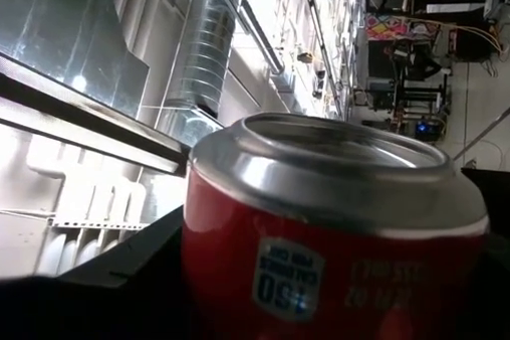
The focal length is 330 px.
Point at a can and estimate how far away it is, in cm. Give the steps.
Position in the image: (329, 164)
Edges: (184, 226), (487, 226)
Apparent span = 487 - 184 = 303 px
Real span ≈ 6.4 cm
Depth = focal length * real span / apparent span = 330 * 6.4 / 303 = 7.0 cm
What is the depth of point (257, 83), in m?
4.201
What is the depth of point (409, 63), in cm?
477.2
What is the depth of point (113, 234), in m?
1.802
